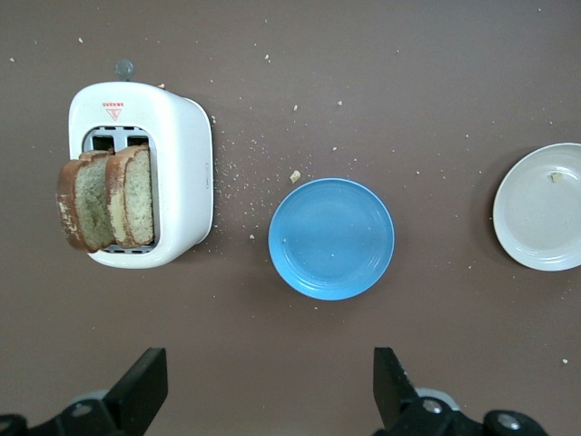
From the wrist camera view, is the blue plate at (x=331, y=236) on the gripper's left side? No.
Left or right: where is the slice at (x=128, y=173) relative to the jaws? Left.
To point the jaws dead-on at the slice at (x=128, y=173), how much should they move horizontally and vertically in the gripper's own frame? 15.6 cm left and 9.4 cm up.
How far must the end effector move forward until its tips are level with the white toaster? 24.5 cm.
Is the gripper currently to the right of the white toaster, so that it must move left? Yes.
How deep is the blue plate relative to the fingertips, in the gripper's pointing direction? 40.8 cm.
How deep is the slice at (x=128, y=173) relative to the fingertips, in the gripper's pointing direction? 19.6 cm.
